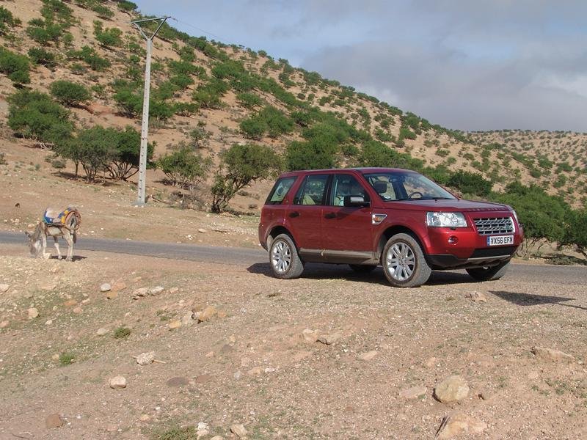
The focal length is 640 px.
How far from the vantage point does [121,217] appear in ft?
77.8

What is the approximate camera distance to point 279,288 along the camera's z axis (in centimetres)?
934

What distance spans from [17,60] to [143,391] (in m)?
50.4

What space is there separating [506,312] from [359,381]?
80.4 inches

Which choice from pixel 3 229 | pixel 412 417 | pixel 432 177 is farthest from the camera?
pixel 432 177

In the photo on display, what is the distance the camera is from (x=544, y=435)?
4574mm

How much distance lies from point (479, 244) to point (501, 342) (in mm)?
2912

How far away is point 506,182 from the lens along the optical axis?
6312 centimetres

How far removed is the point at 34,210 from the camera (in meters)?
23.0

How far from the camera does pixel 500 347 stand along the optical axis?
19.0 feet

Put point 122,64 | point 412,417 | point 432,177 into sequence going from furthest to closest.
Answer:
point 122,64, point 432,177, point 412,417

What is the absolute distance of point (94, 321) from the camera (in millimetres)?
9406

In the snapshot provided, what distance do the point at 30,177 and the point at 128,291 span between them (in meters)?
21.0

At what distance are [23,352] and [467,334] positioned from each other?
5974 mm

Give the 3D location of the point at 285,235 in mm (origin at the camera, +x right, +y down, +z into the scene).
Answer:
(-130, 267, 10773)

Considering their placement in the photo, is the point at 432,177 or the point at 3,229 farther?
the point at 432,177

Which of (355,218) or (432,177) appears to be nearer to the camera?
(355,218)

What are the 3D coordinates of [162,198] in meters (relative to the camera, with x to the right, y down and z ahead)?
(-6.84, -1.13, 33.28)

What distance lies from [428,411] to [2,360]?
20.0 feet

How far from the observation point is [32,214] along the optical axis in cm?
2262

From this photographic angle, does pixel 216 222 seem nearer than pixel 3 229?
No

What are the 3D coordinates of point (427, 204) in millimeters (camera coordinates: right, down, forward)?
(1879, -221, 8945)

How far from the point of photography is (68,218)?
40.9ft
